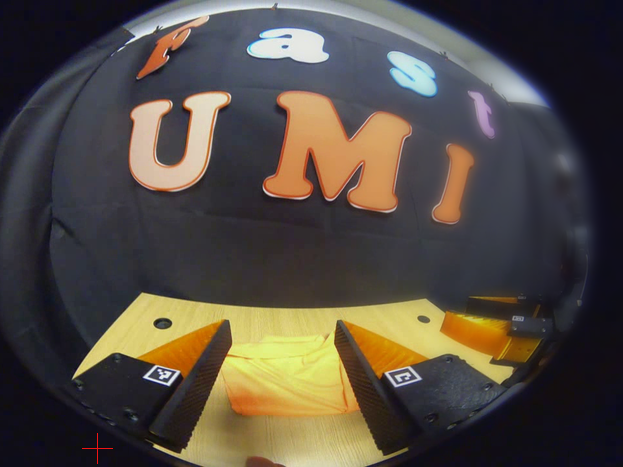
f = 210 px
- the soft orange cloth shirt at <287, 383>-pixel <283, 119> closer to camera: The soft orange cloth shirt at <287, 383>.
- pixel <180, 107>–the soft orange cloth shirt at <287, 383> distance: 78.4 cm.
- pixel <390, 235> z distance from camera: 61.2 cm.
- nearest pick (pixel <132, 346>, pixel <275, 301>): Pixel <132, 346>.
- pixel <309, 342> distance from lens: 47.3 cm.
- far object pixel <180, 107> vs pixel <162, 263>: Pixel <162, 263>.
